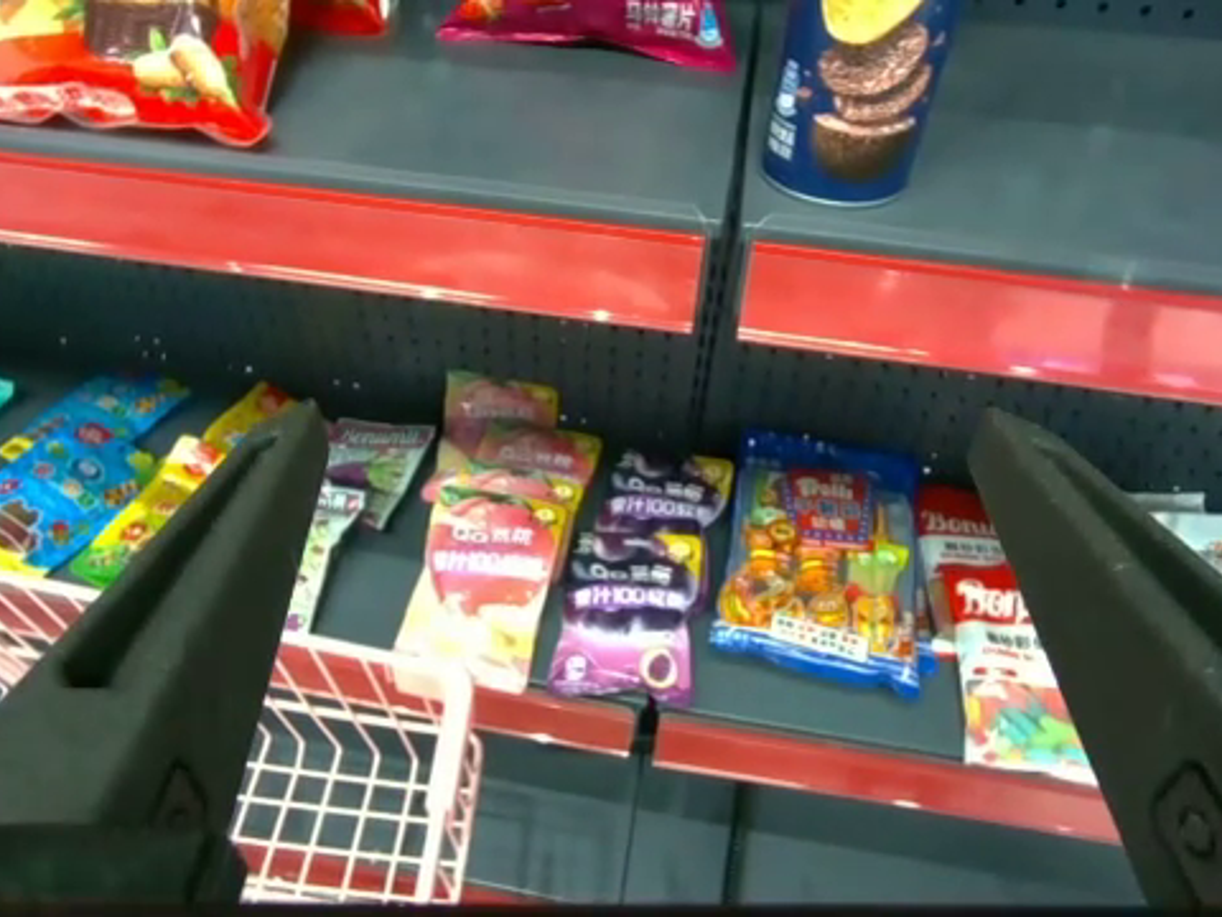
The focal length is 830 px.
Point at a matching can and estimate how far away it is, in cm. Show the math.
Pixel: (866, 47)
Opposite edges: (781, 82), (926, 108)
Apparent size = sqrt((926 - 781)^2 + (108 - 82)^2) = 147 px
Physical size ≈ 5.9 cm
Depth = focal length * physical size / apparent size = 830 * 5.9 / 147 = 33.3 cm
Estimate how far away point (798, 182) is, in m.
0.352
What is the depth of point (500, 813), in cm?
95.2
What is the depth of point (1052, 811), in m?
0.615
